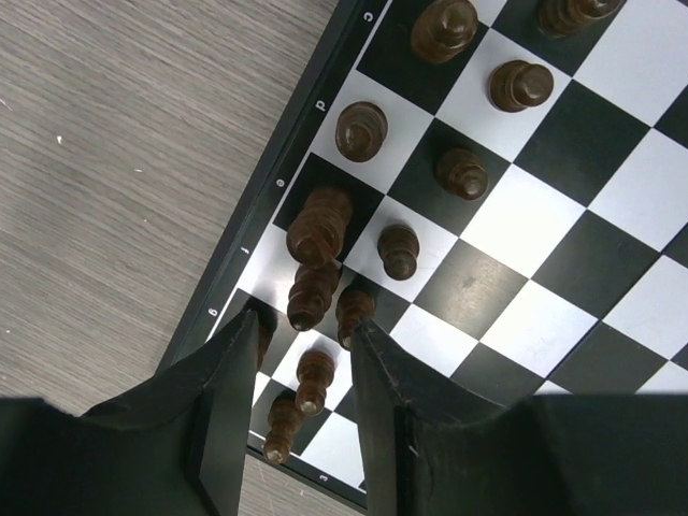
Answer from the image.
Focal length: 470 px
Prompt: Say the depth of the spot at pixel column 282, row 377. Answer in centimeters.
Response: ~20.2 centimeters

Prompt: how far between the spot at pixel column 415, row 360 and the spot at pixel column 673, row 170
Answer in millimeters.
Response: ~126 millimeters

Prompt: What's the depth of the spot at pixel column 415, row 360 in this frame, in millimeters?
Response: ~100 millimeters

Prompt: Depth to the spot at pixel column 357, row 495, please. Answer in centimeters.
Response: ~22.2 centimeters

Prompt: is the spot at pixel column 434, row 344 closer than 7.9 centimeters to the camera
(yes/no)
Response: no

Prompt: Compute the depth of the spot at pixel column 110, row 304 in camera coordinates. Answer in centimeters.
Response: ~21.5 centimeters

